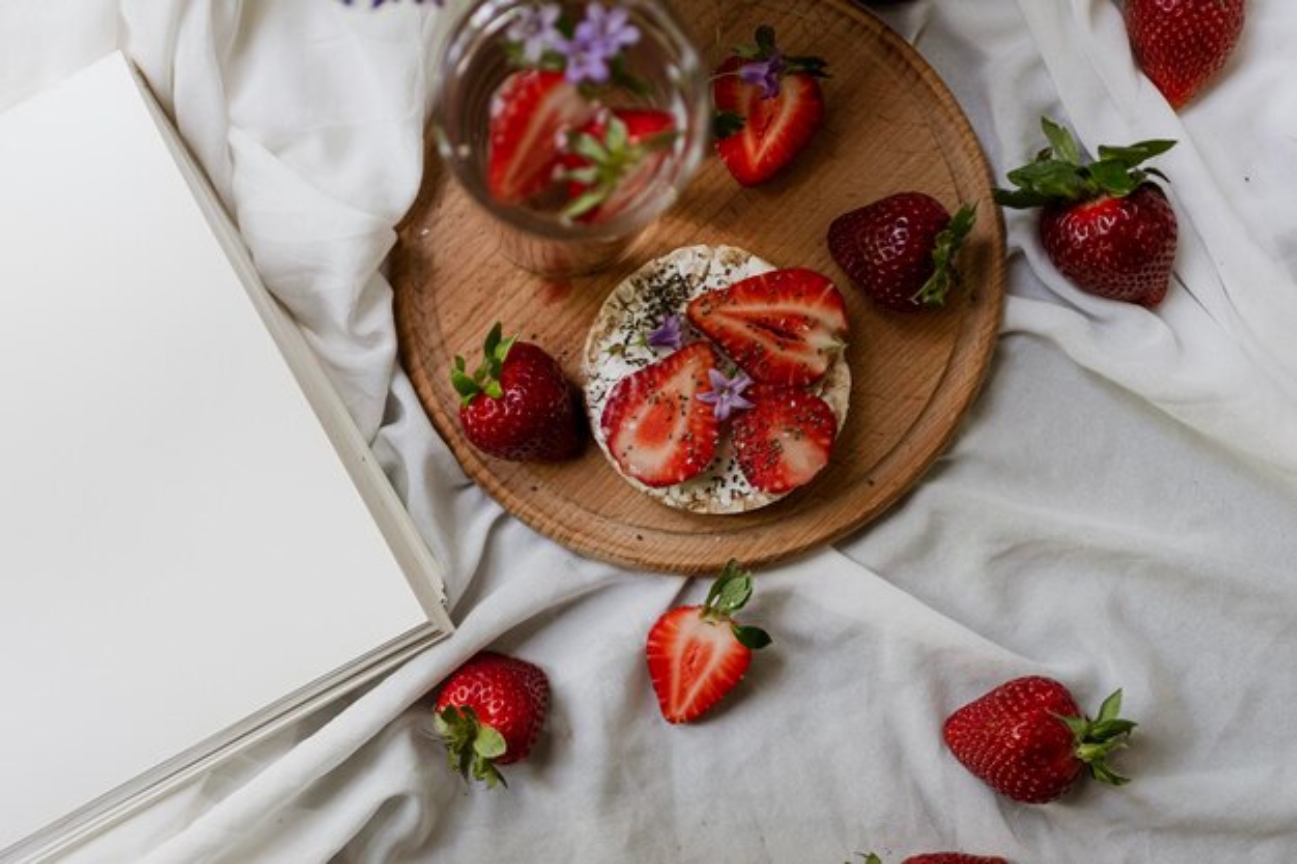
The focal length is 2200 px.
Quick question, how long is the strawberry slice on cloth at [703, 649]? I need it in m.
Best guess, 0.046 m.

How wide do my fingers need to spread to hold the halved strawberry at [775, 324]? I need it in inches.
Approximately 1.2 in.

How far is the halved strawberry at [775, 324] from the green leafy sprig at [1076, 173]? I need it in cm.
~9.3 cm

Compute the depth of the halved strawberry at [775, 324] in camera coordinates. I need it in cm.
60.6 cm from the camera.

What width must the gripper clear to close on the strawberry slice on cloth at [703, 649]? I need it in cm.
Around 2.9 cm across.

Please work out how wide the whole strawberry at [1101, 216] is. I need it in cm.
Roughly 4.6 cm.

